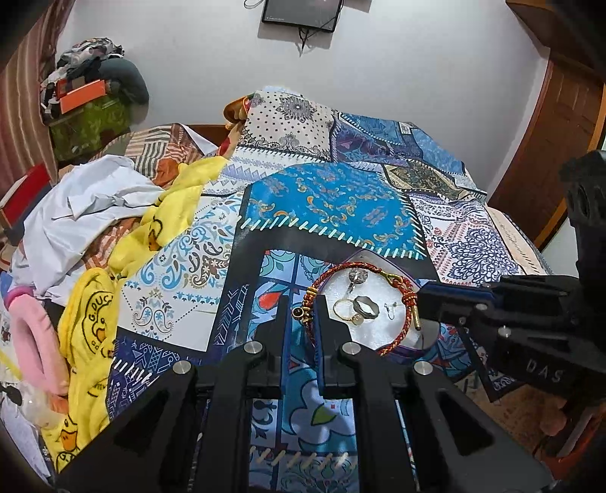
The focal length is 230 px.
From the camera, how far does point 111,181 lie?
48.3cm

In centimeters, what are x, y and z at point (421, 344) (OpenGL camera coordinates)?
(8.5, -7.2, -14.1)

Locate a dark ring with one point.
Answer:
[366, 306]

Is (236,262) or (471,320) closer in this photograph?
(471,320)

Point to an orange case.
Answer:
(83, 98)

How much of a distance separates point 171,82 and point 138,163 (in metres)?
0.847

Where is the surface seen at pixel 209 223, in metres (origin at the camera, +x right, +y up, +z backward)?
(-0.094, 0.021, -0.218)

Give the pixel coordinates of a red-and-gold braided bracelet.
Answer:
[407, 300]

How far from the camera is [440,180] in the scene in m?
0.493

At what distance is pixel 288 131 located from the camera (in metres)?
0.504

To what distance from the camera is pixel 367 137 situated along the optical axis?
62.2cm

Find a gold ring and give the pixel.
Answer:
[343,307]

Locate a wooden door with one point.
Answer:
(549,143)

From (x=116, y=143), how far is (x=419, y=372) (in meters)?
1.115

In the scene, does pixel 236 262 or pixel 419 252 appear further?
pixel 419 252

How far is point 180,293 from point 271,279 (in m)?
0.091

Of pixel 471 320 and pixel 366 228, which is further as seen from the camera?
pixel 366 228

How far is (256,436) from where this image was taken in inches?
4.51

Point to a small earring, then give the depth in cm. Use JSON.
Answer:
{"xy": [390, 309], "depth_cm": 16.7}

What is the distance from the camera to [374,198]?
30.2cm

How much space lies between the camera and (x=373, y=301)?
0.566 feet

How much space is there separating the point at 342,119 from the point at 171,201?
1.801ft

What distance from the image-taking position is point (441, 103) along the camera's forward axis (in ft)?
3.977
